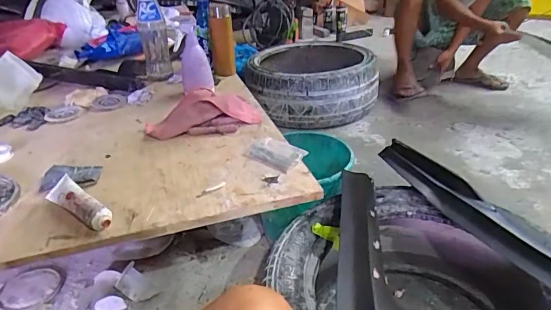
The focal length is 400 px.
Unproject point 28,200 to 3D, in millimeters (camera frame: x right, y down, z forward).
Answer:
(-442, 82, 712)

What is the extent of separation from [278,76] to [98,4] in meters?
1.192

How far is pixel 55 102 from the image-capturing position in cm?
112.7

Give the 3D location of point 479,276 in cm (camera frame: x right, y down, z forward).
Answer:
(50.2, 29.9, 98.0)

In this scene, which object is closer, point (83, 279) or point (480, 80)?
point (83, 279)

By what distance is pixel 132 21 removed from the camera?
1.696 metres

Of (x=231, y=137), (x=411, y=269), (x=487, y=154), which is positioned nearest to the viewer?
(x=231, y=137)

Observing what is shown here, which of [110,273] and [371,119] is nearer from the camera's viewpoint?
[110,273]

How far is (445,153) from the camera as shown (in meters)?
1.552

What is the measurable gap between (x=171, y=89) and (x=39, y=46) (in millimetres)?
676

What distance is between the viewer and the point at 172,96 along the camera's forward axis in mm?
1095

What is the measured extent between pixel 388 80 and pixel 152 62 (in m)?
1.349

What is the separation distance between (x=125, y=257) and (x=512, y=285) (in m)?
0.990

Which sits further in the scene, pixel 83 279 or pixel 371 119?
pixel 371 119

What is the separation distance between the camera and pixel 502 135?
5.225 ft

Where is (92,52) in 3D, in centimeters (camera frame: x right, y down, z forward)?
(-64.5, -36.3, 140.5)

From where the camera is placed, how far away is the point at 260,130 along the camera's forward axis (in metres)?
0.926

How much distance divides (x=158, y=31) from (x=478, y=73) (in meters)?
1.658

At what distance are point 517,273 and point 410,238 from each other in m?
0.251

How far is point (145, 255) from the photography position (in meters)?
1.102

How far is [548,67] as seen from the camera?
86.09 inches

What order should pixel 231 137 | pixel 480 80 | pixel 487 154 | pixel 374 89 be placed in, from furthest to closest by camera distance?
pixel 480 80
pixel 374 89
pixel 487 154
pixel 231 137

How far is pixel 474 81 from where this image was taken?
2088mm
